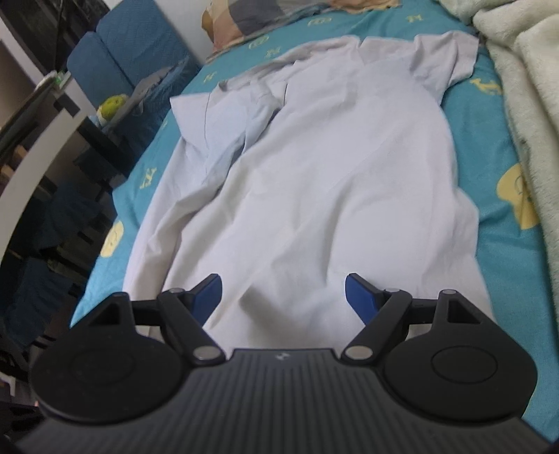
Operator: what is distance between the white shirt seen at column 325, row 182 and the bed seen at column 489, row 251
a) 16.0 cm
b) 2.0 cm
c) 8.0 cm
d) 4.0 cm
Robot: a)
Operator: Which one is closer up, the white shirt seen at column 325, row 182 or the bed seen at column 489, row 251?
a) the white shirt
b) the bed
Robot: b)
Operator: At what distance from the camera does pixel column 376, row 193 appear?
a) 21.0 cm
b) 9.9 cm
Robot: a)
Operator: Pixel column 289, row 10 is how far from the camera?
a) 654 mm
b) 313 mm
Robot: a)
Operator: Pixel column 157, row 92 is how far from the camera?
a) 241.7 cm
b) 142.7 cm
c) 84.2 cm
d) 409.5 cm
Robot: c)
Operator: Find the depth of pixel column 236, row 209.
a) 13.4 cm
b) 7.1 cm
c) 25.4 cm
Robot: c)
